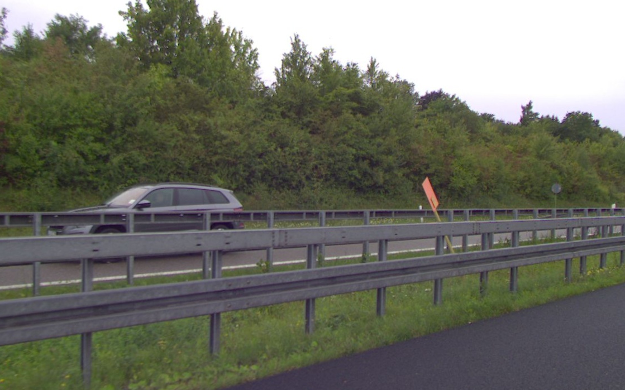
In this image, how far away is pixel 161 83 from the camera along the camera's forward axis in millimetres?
25310

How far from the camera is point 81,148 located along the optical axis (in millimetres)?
21301

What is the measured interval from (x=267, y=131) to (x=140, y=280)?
20739 mm

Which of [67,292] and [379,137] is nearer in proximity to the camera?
[67,292]

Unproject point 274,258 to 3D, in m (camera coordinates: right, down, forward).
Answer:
(-0.68, 1.08, 9.79)

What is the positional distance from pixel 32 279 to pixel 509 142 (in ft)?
183

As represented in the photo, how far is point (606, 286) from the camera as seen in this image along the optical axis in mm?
10118

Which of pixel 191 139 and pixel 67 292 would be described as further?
pixel 191 139

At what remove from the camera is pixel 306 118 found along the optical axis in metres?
30.7

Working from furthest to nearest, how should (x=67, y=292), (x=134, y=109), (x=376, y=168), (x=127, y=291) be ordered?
(x=376, y=168), (x=134, y=109), (x=127, y=291), (x=67, y=292)

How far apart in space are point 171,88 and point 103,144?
4.76 metres

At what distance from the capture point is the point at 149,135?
2305 centimetres

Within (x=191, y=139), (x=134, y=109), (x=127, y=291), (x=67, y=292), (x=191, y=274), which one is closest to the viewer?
(x=67, y=292)

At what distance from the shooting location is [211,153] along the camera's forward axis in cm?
2604

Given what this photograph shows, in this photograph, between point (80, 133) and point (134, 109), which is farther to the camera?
point (134, 109)

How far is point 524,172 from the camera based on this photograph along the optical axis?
158ft

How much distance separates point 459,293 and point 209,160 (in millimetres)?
18031

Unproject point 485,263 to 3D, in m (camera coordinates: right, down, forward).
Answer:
(2.51, 0.97, 8.33)

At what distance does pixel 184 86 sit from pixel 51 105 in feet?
25.3

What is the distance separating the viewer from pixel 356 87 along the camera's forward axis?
3368 cm

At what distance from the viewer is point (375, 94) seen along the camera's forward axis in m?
37.5

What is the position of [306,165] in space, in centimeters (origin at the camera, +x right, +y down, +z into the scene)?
(-32, -148, 2957)

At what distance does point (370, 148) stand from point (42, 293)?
88.3 feet
